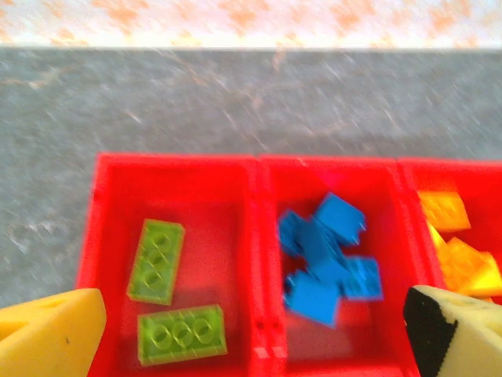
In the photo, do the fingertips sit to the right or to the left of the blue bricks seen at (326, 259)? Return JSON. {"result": "left"}
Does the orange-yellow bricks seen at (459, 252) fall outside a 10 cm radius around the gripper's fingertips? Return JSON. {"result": true}
